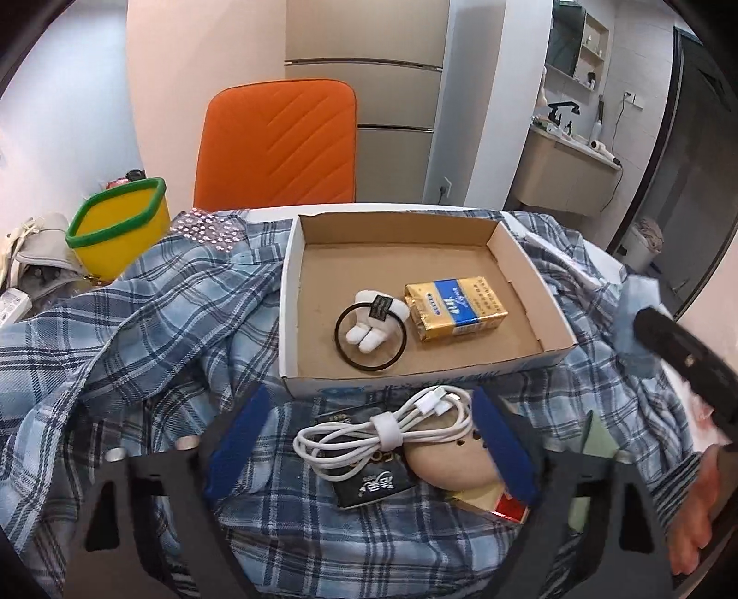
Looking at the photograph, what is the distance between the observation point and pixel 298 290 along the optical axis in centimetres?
26.1

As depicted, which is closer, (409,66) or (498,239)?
(498,239)

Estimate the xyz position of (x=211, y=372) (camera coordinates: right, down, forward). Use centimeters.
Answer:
(-11.2, 4.7, 17.8)

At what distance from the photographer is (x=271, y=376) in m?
0.205

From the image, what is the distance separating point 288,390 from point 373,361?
0.073m

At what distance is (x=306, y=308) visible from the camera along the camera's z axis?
9.93 inches

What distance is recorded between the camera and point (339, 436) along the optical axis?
0.158 m

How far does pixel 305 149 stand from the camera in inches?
18.69

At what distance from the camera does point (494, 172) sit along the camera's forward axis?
3.583 feet

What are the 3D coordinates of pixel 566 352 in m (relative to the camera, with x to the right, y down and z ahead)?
(0.174, 0.039, 0.201)

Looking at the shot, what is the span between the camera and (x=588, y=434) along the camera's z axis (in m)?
0.154

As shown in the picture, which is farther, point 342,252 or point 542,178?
point 542,178

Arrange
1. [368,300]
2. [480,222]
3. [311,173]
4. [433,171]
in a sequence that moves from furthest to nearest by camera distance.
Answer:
[433,171]
[311,173]
[480,222]
[368,300]

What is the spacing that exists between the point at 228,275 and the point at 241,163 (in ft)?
1.262

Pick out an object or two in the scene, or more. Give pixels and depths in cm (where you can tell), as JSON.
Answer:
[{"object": "gold-and-blue cigarette pack", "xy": [455, 307], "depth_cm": 24.3}, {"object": "white plush charm", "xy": [371, 330], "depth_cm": 22.2}, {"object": "yellow bin", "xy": [120, 226]}, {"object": "box", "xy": [286, 323], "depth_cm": 19.7}, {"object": "blue plaid shirt", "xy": [139, 332], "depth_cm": 14.8}, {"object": "orange chair", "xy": [277, 148], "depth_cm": 48.2}]

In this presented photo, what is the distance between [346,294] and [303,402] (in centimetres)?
11.7

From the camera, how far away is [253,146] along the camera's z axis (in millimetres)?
480

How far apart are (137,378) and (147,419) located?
40 mm
